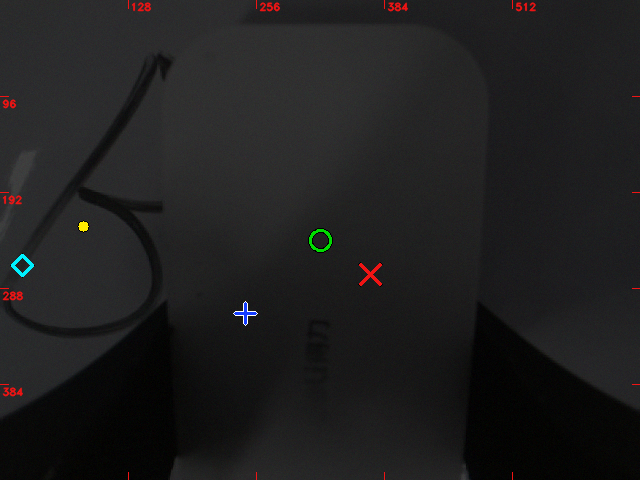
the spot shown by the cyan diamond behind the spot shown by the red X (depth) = 8.0 centimeters
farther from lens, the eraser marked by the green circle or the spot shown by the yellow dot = The spot shown by the yellow dot
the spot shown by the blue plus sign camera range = 9.6 centimeters
